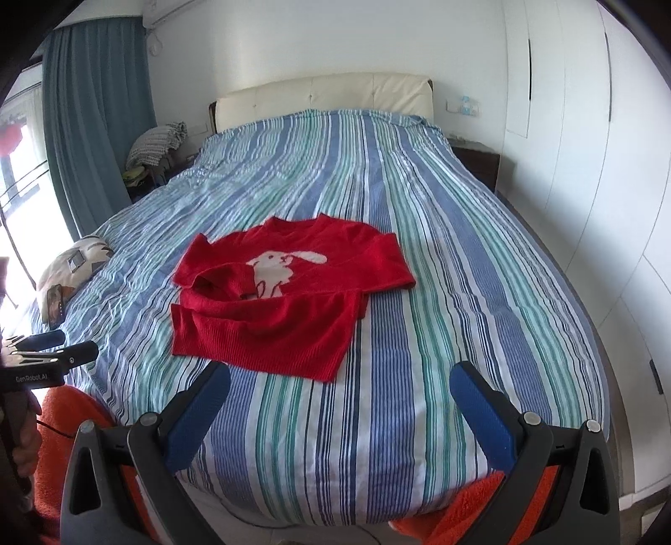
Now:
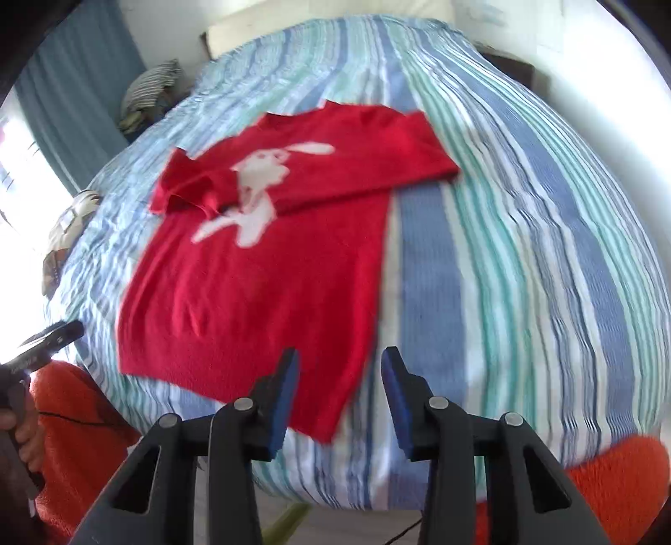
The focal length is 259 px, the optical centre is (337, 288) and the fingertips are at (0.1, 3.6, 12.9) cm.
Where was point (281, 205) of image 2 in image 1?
[290, 300]
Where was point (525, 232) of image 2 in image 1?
[457, 323]
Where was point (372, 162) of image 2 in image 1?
[355, 274]
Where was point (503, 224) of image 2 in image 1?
[442, 318]
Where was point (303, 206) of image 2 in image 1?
[304, 300]
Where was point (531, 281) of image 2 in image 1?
[458, 354]
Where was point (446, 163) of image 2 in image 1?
[406, 277]
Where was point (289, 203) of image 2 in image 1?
[296, 299]
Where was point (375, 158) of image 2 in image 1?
[357, 271]
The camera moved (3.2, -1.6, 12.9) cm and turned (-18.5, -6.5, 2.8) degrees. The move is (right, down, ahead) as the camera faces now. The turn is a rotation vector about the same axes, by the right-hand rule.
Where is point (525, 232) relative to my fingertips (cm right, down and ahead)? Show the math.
Same point in image 1: (457, 323)
Lens distortion: too large to triangulate
Depth ≈ 21.2 cm
Right of the camera ≈ 19.5 cm
Down from the camera ≈ -5.8 cm
From the fingertips = (right, down, depth) − fingertips = (19.5, -5.8, 21.2) − (0.1, 3.6, 12.9) = (19.4, -9.4, 8.3) cm
If I closed now, would that point be between the fingertips? no
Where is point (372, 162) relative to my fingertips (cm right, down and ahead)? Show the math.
Same point in image 1: (355, 274)
Lens distortion: too large to triangulate
Depth ≈ 28.2 cm
Right of the camera ≈ 4.2 cm
Down from the camera ≈ -15.1 cm
From the fingertips = (right, down, depth) − fingertips = (4.2, -15.1, 28.2) − (0.1, 3.6, 12.9) = (4.1, -18.7, 15.3) cm
If I closed now, would that point be between the fingertips? no
